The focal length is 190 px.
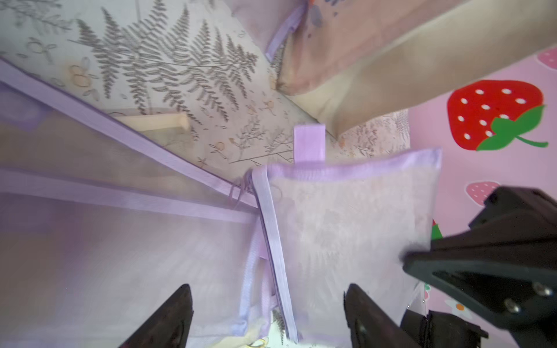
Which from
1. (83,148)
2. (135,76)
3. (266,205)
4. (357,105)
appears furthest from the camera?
(357,105)

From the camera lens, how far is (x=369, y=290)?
0.143 meters

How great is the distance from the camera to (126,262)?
145 mm

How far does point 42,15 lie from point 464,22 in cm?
32.9

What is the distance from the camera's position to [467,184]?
0.538m

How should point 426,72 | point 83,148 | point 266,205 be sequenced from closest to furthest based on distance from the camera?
point 266,205
point 83,148
point 426,72

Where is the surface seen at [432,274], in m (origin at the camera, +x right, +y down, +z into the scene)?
(0.107, 0.059, 0.129)

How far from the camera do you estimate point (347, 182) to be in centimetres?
11.1

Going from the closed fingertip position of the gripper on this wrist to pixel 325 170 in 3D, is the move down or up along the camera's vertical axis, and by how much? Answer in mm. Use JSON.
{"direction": "up", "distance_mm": 55}

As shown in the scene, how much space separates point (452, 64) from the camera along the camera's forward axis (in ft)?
0.671

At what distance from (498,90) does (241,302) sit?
2.434 feet

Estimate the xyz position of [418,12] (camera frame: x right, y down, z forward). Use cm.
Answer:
(11.7, -12.5, 15.6)

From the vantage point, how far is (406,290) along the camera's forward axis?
0.473ft

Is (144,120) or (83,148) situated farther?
(144,120)

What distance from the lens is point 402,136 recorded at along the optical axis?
0.539 metres

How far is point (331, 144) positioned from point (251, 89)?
160mm

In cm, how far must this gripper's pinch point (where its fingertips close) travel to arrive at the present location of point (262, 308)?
15.2

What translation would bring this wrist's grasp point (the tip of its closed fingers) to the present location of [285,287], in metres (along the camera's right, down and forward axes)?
(0.009, 0.019, 0.041)

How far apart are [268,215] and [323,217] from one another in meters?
0.034

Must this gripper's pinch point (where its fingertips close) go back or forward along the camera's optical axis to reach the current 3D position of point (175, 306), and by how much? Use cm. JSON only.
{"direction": "back", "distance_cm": 1.8}

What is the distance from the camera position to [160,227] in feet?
0.525

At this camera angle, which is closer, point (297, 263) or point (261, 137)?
point (297, 263)

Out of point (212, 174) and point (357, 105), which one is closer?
point (212, 174)

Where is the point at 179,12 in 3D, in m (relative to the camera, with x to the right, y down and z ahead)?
(-0.084, -0.142, 0.176)

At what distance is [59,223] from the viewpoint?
0.408ft

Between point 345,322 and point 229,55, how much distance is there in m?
0.254

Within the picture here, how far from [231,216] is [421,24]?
0.743ft
